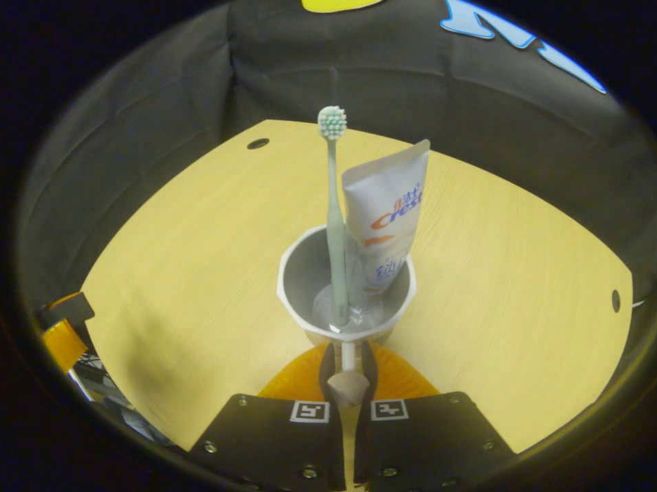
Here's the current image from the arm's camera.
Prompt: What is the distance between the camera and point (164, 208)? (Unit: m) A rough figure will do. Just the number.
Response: 0.42

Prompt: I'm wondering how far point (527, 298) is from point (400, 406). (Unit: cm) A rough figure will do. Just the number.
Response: 24

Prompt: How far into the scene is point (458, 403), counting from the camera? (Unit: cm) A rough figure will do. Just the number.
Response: 5

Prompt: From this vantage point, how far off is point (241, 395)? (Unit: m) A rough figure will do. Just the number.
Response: 0.07

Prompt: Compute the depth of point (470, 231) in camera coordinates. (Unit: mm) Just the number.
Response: 251

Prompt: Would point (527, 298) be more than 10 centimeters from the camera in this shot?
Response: Yes

